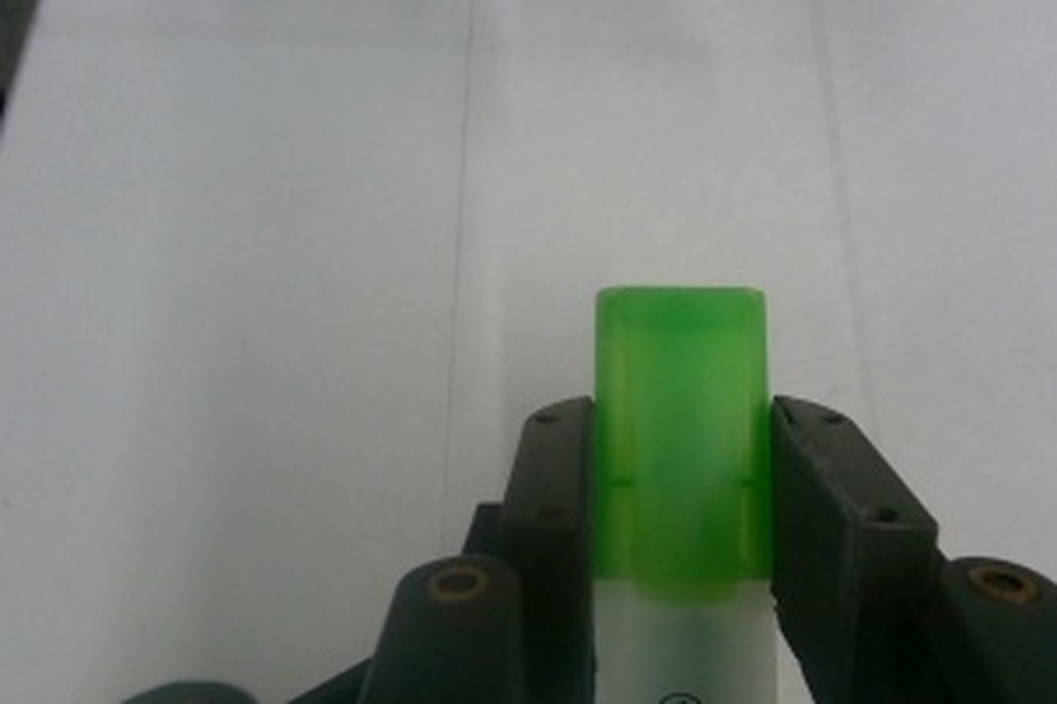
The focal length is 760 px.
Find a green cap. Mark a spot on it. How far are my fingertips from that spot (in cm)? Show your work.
Where the fingertips would meet: pixel (674, 478), depth ~ 11.2 cm
Green cap: pixel (680, 337), depth ~ 9.4 cm
Forward = object depth - fingertip depth = 9.4 - 11.2 = -1.8 cm
Right of the fingertips ~ -0.1 cm
Down from the fingertips ~ -1.9 cm
Distance = sqrt(forward**2 + right**2 + down**2) = sqrt((-1.8)**2 + (-0.1)**2 + (-1.9)**2) = 2.6 cm
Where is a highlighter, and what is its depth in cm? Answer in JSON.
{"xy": [680, 551], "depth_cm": 8.6}
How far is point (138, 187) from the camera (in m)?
0.175
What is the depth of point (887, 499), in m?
0.075
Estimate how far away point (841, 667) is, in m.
0.074
